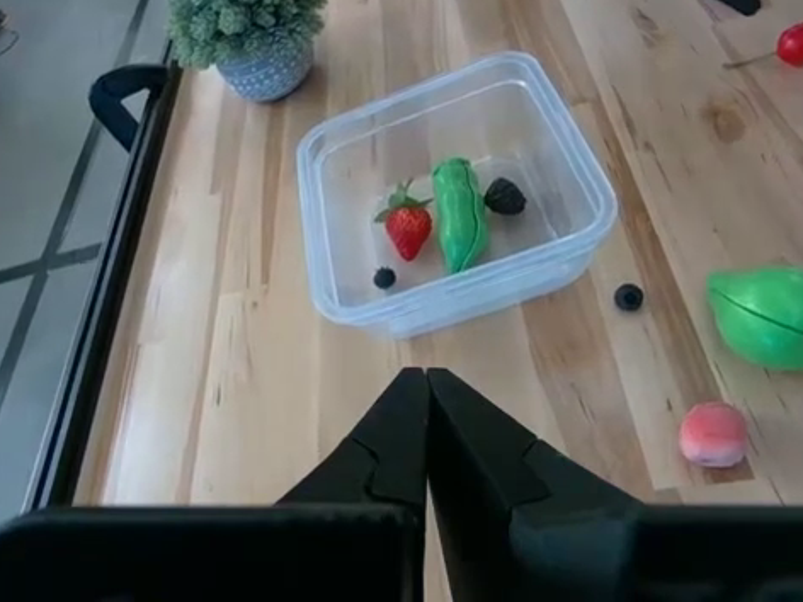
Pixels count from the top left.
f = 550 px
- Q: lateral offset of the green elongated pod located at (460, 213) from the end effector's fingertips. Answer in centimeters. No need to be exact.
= right: 4
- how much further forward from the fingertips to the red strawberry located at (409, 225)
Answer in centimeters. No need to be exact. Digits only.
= 26
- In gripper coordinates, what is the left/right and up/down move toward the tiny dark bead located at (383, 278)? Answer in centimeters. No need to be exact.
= left: 1, down: 6
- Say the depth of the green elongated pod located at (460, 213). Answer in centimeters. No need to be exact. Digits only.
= 35
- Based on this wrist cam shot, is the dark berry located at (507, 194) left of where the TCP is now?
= no
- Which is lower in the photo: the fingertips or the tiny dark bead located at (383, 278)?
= the fingertips
